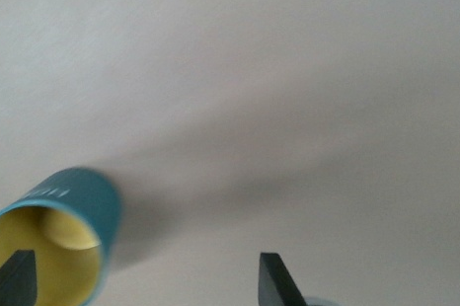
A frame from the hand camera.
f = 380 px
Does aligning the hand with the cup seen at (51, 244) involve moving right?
no
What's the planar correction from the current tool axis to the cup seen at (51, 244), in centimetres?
Move the gripper 9 cm to the left and 6 cm down.
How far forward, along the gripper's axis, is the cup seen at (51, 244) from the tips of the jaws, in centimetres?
16 cm along the approach axis.
